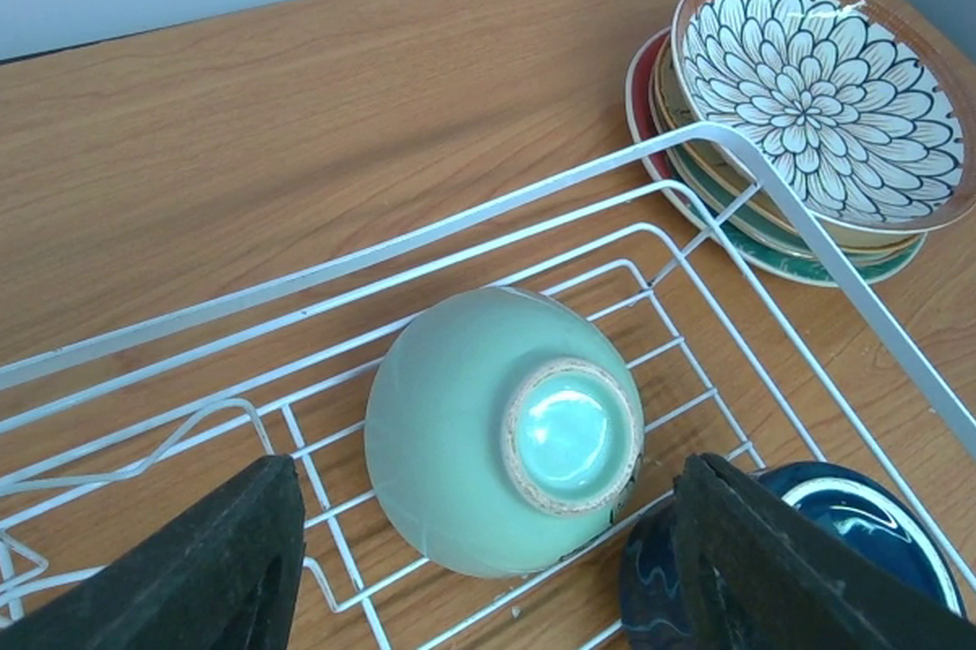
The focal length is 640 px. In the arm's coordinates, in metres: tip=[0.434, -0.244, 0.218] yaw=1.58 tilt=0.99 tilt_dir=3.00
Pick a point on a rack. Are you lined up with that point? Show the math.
Rack: pixel (600, 276)
Going straight down, the gripper lands at: (380, 587)
Gap right in the picture ≈ 0.111 m
Gap up in the picture ≈ 0.161 m
Picture right, in the arm's axes = (cos(yaw), sin(yaw)) = (cos(1.58), sin(1.58)) = (-0.009, 1.000)
Picture up, in the arm's axes = (-sin(yaw), cos(yaw)) = (-1.000, -0.009)
Move = gap right · picture right + gap up · picture up = 0.111 · (-0.009, 1.000) + 0.161 · (-1.000, -0.009) = (-0.162, 0.110) m
Goal = tip + move = (0.434, -0.244) + (-0.162, 0.110) = (0.272, -0.134) m
Length of the move = √((-0.162)² + 0.110²) = 0.196 m
Lined up (within 0.02 m)? 0.196 ≥ 0.02, so no
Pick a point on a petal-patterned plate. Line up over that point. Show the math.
Petal-patterned plate: pixel (860, 114)
Going straight down, the gripper lands at: (380, 587)
Gap right in the picture ≈ 0.286 m
Gap up in the picture ≈ 0.277 m
Picture right, in the arm's axes = (cos(yaw), sin(yaw)) = (cos(1.58), sin(1.58)) = (-0.009, 1.000)
Picture up, in the arm's axes = (-sin(yaw), cos(yaw)) = (-1.000, -0.009)
Move = gap right · picture right + gap up · picture up = 0.286 · (-0.009, 1.000) + 0.277 · (-1.000, -0.009) = (-0.280, 0.284) m
Goal = tip + move = (0.434, -0.244) + (-0.280, 0.284) = (0.154, 0.040) m
Length of the move = √((-0.280)² + 0.284²) = 0.399 m
Lined up before the move (within 0.02 m)? 0.399 ≥ 0.02, so no
